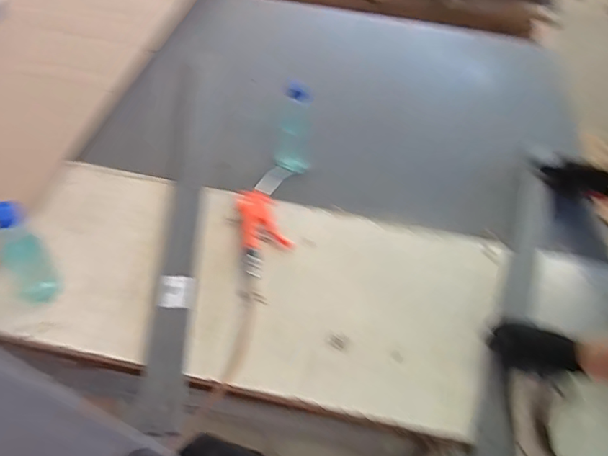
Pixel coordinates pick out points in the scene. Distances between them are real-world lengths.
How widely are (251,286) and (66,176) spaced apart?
1.439ft

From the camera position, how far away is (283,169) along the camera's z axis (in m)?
1.062

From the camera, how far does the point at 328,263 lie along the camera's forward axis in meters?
0.903

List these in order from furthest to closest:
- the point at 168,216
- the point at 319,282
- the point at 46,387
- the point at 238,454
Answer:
the point at 46,387, the point at 168,216, the point at 319,282, the point at 238,454

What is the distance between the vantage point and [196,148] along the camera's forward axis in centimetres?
106.6

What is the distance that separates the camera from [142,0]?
1.392 metres

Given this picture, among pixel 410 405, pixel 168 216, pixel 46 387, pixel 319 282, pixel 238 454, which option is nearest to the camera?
pixel 238 454

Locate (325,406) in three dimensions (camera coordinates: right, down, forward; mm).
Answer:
(30, 253, 739)

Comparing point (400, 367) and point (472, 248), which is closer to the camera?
point (400, 367)

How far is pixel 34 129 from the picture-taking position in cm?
99.0

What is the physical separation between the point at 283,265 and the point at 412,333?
242 millimetres

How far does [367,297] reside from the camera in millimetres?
853

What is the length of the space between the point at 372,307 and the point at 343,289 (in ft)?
0.190

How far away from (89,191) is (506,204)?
82.4 cm

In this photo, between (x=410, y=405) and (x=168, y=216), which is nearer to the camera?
(x=410, y=405)

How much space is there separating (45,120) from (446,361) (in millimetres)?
848

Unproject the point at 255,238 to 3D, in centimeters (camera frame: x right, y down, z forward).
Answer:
(-8.6, 1.9, 91.8)

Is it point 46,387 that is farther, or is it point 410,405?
point 46,387

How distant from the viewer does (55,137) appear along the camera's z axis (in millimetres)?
998

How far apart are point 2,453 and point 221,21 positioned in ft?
3.828

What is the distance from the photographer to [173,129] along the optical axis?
1086 millimetres

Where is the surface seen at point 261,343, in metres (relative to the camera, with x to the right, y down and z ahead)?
(-0.066, 0.180, 0.808)

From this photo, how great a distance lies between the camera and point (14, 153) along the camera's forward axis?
985mm
